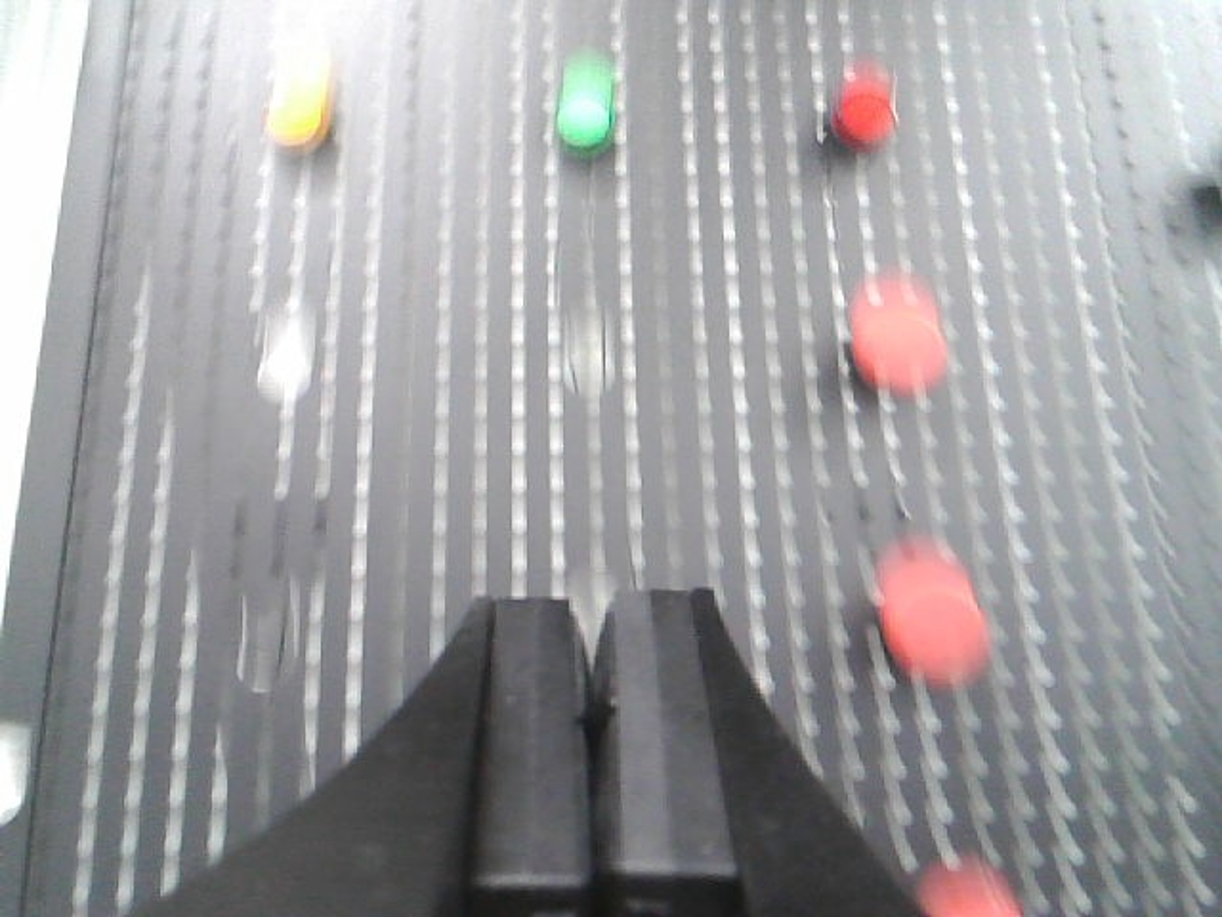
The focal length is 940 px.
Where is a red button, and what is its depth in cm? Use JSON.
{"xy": [898, 335], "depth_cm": 37.4}
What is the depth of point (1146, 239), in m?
0.415
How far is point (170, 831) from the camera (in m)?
0.358
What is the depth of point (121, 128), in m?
0.441
